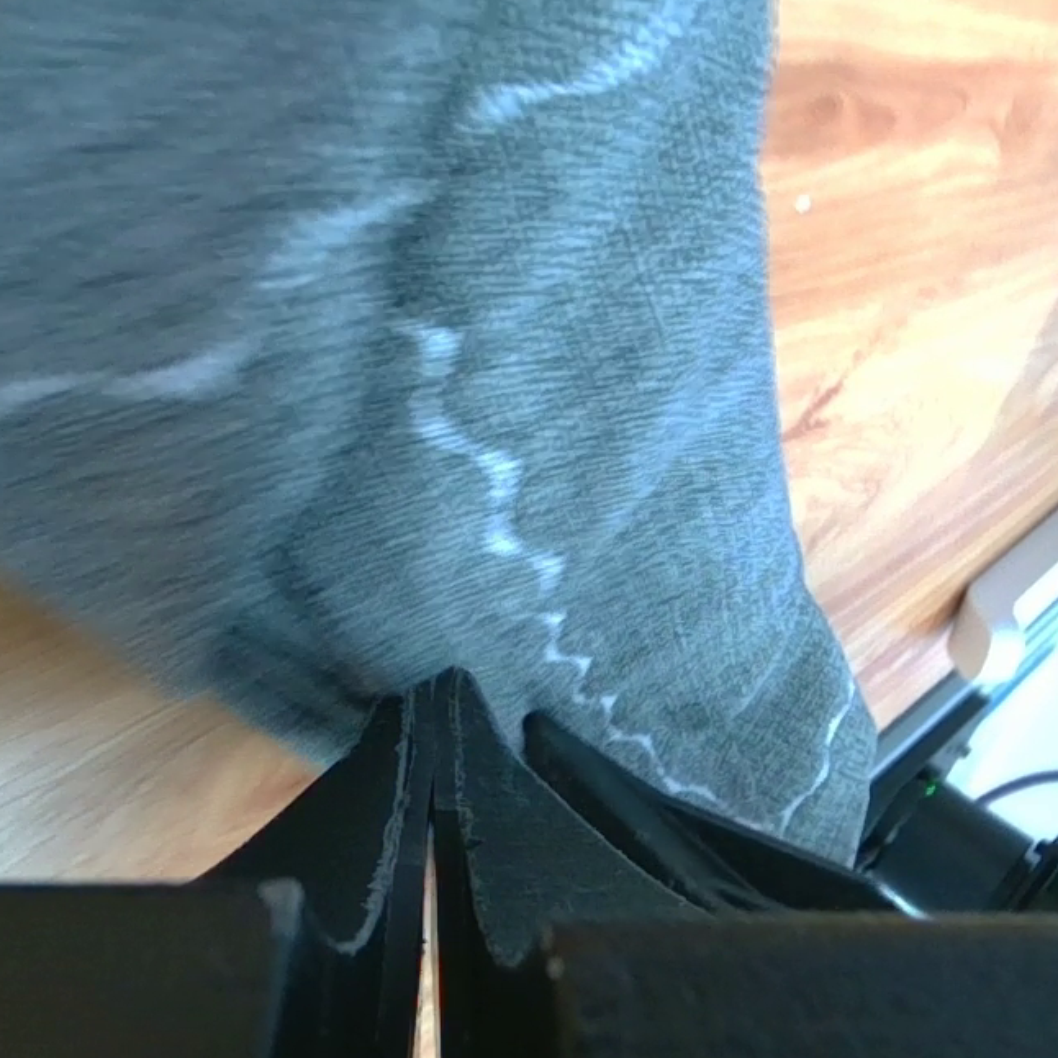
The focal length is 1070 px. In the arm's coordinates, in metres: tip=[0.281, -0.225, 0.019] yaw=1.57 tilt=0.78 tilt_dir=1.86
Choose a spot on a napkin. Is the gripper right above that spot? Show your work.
Napkin: at (359, 328)
Where the gripper would land: (378, 651)
Offset right in the picture ≈ -0.006 m
Offset up in the picture ≈ 0.055 m
Picture right, in the arm's axes = (cos(yaw), sin(yaw)) = (cos(1.57), sin(1.57)) = (0.001, 1.000)
Picture up, in the arm's axes = (-sin(yaw), cos(yaw)) = (-1.000, 0.001)
Move = offset right × picture right + offset up × picture up = -0.006 × (0.001, 1.000) + 0.055 × (-1.000, 0.001) = (-0.055, -0.006) m
Target = tip + move = (0.281, -0.225) + (-0.055, -0.006) = (0.226, -0.231) m
Distance to move = √((-0.055)² + (-0.006)²) = 0.055 m
Lined up (within 0.02 m)? 0.055 ≥ 0.02, so no
